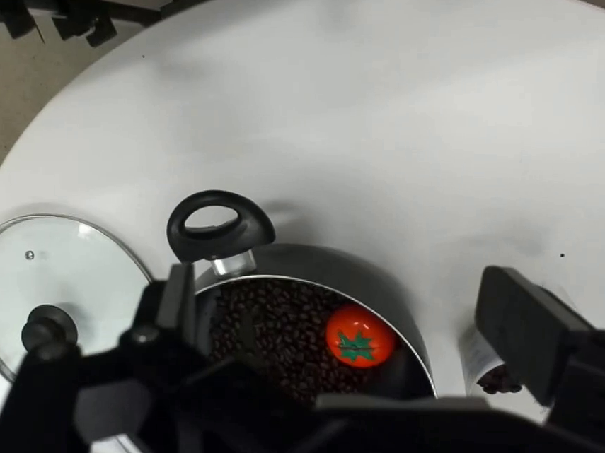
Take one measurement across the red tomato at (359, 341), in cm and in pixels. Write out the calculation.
True size ≈ 6.2 cm
Opposite edges: (329, 318), (386, 361)
Size in the image = √((386 - 329)² + (361 - 318)²) = 71 px
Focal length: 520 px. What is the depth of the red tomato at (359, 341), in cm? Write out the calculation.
Depth = focal length × true size / size in the image = 520 × 6.2 / 71 = 45.4 cm
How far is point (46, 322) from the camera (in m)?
0.556
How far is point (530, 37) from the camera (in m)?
0.391
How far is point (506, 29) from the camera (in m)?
0.393
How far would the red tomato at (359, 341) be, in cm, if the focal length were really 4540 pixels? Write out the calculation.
Depth = focal length × true size / size in the image = 4540 × 6.2 / 71 = 396.5 cm
